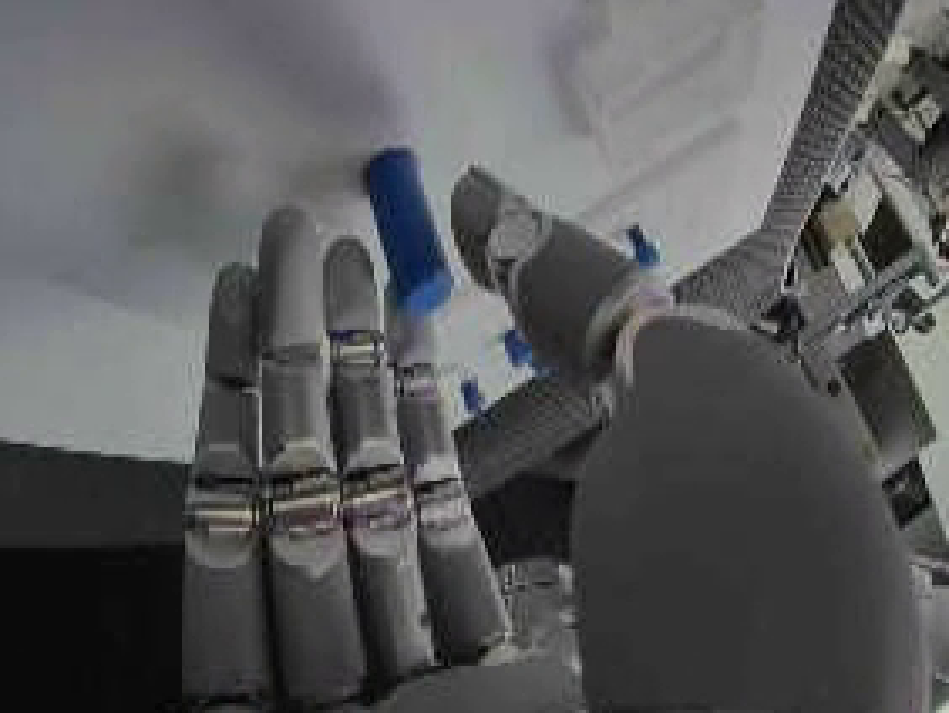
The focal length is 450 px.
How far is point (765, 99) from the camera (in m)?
0.195
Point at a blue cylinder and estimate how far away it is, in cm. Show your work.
Pixel: (412, 243)
Endpoints: (384, 151), (430, 310)
Apparent size = √((430 - 384)² + (310 - 151)²) = 166 px
Physical size ≈ 4.2 cm
Distance from the camera = focal length × physical size / apparent size = 450 × 4.2 / 166 = 11.4 cm
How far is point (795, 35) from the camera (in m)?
0.161
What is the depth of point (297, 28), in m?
0.086
